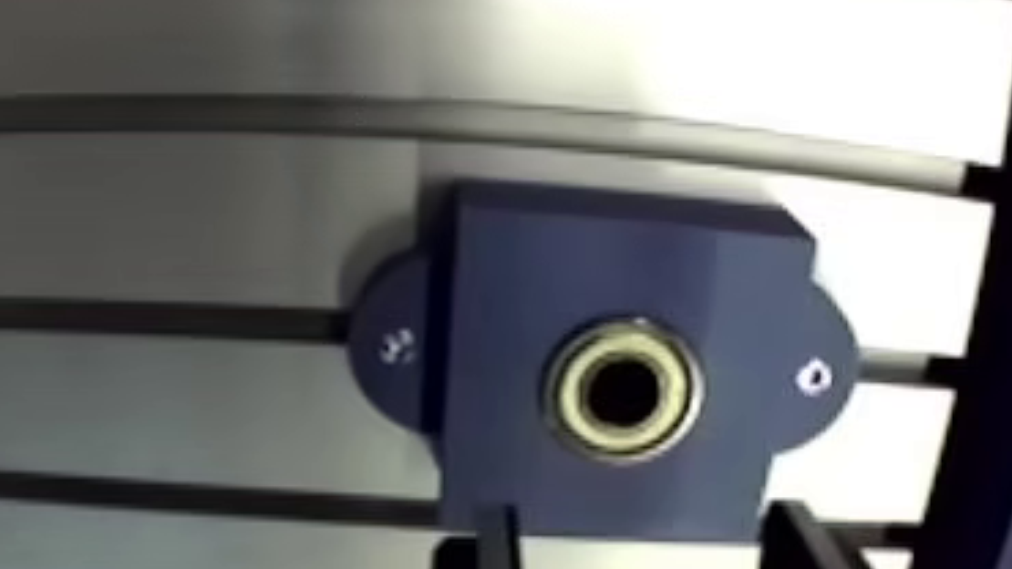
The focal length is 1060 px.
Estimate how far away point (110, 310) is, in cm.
24.7
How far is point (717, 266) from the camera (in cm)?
20.9
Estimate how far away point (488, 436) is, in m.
0.228
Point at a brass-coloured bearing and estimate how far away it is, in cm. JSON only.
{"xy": [622, 395], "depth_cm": 22.5}
